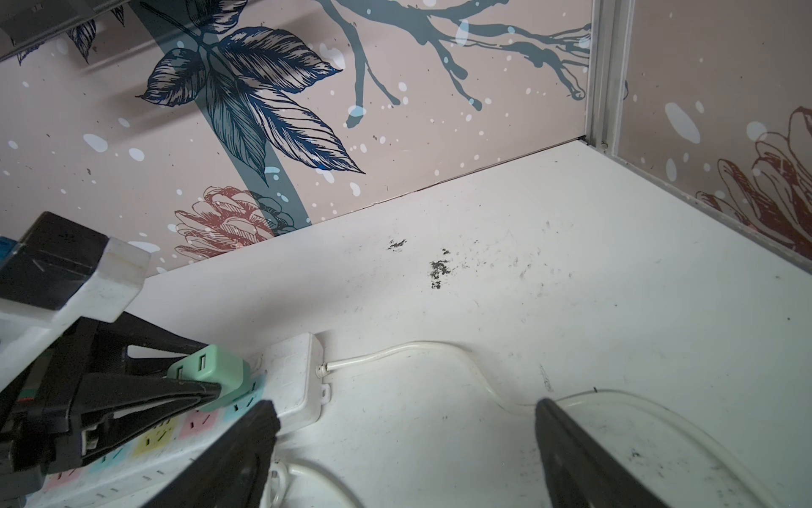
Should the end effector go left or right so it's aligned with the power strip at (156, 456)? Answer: Easy: left.
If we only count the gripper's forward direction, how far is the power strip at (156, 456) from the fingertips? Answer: 8.0cm along the approach axis.
